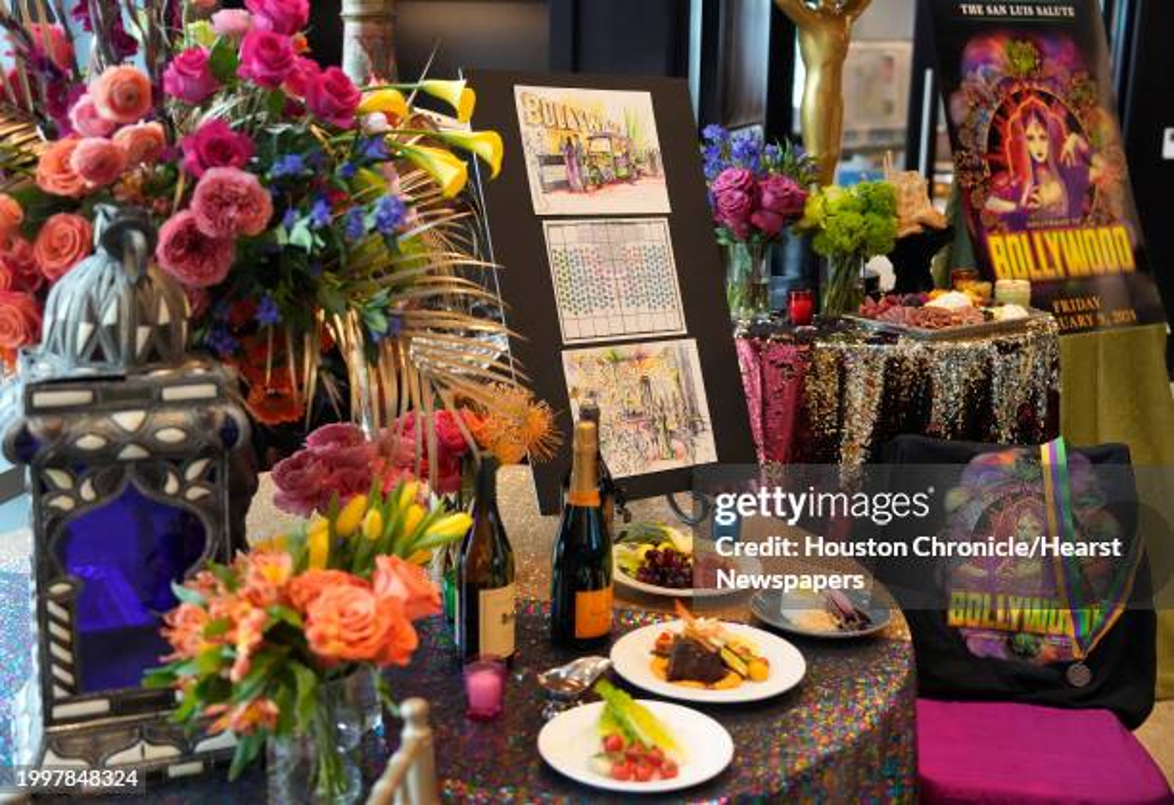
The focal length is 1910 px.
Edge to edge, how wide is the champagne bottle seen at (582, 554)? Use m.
0.08 metres
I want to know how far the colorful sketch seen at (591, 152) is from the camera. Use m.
3.52 metres
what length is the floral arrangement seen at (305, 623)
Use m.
0.39 metres
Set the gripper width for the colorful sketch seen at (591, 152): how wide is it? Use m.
0.26 metres
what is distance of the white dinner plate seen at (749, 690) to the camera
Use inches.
101 inches
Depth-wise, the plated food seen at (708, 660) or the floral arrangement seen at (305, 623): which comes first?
the floral arrangement
